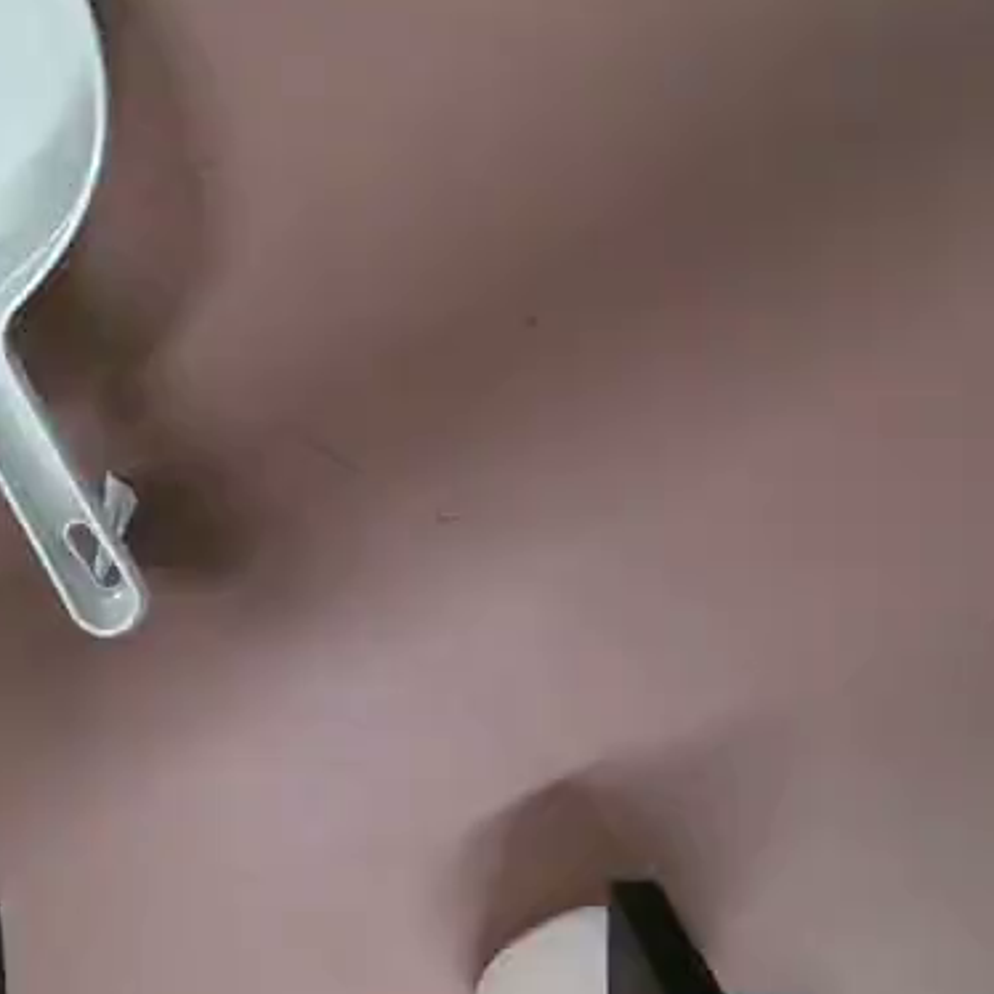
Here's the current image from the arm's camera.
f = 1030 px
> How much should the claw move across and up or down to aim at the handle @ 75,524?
Left: 11.4 centimeters, up: 2.5 centimeters
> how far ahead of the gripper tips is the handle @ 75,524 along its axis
27.2 centimeters
